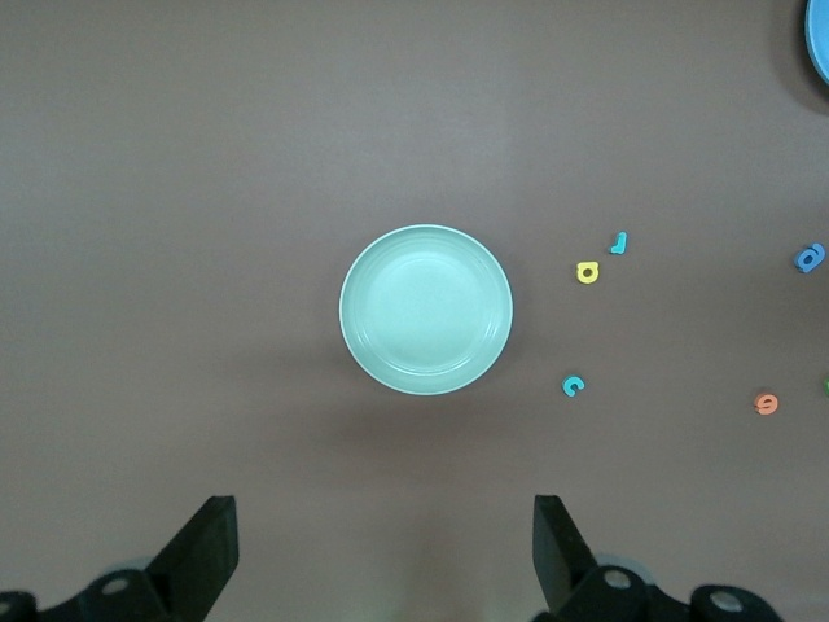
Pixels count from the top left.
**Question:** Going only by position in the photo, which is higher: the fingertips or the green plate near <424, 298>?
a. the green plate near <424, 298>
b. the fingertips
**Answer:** a. the green plate near <424, 298>

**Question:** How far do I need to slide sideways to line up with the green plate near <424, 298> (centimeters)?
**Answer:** 1.6 cm right

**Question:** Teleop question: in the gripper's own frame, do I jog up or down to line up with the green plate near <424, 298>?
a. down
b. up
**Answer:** b. up

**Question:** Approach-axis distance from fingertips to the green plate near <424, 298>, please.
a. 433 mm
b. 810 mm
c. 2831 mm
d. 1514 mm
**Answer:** a. 433 mm

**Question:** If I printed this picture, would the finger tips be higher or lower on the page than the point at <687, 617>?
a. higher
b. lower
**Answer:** a. higher

